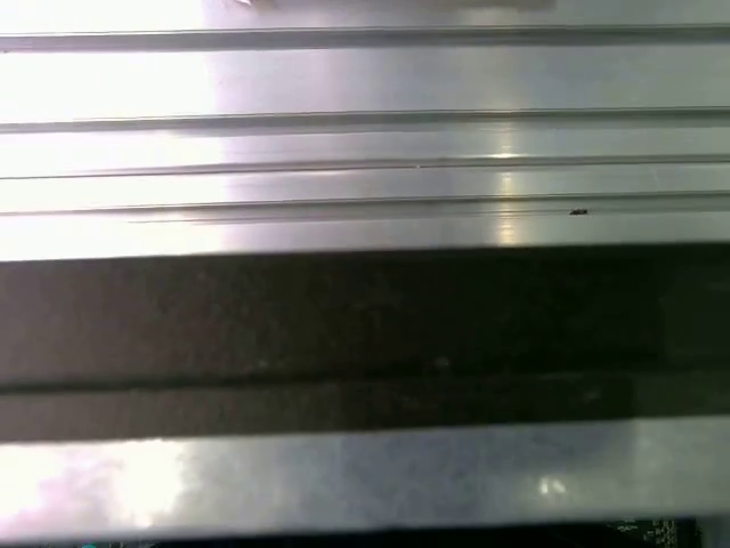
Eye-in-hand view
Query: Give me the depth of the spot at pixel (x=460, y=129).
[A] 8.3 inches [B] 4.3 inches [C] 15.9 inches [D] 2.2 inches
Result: [A]
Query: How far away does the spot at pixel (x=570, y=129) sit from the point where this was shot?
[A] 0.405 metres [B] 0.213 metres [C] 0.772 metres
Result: [B]
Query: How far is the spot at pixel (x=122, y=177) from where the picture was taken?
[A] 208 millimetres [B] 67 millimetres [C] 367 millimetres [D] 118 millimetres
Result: [A]
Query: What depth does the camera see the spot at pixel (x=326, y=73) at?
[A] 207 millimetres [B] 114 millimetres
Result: [A]
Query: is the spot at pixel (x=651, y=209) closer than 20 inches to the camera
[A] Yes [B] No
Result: [A]
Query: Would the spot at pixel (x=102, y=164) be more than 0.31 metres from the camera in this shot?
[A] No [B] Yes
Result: [A]
